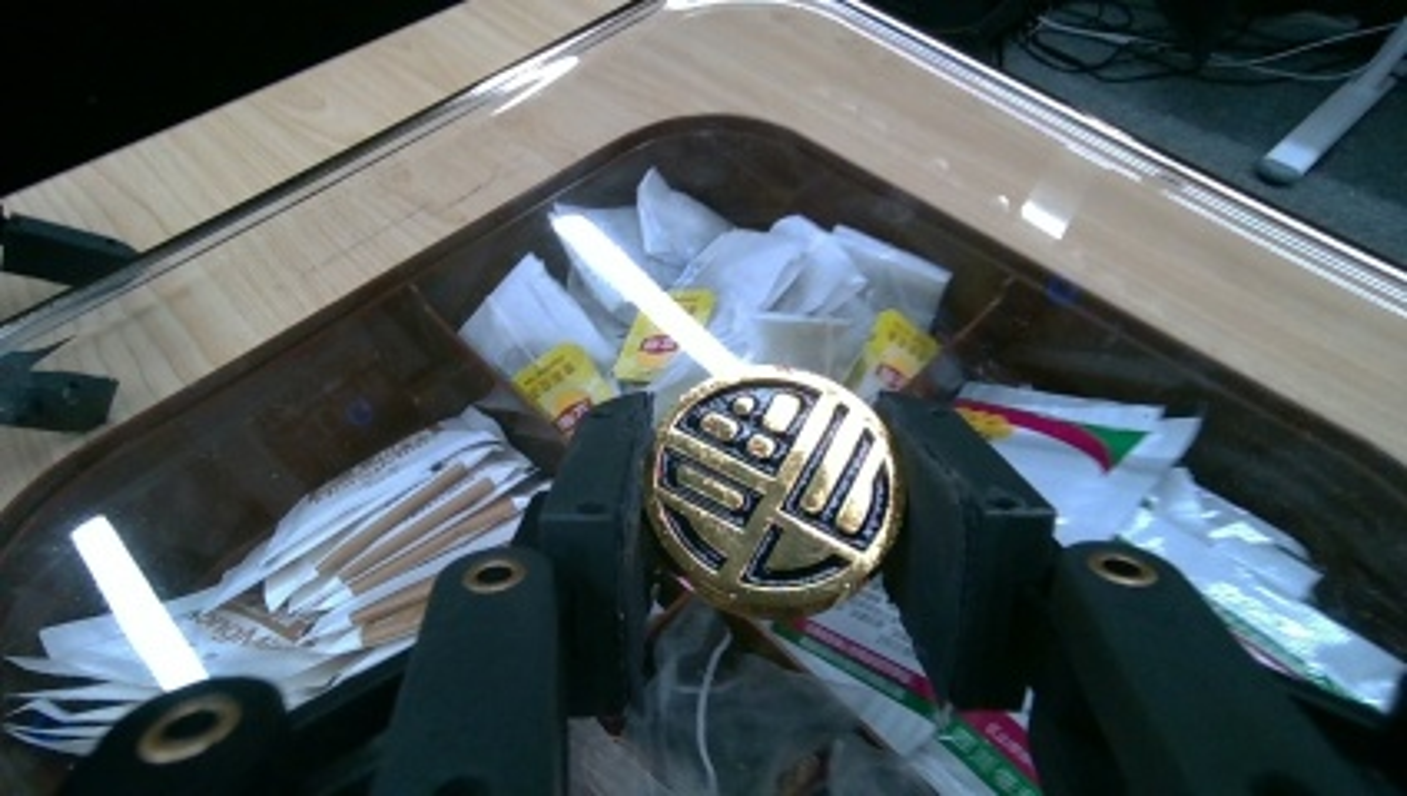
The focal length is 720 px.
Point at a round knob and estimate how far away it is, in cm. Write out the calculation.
Position in the image: (771, 492)
Edge pixels: (776, 369), (776, 615)
Apparent span = 615 − 369 = 246 px
True span ≈ 3.1 cm
Depth = focal length × true span ÷ apparent span = 720 × 3.1 ÷ 246 = 9.1 cm
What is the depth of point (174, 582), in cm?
19.3
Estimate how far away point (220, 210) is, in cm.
32.5
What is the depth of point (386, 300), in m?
0.208
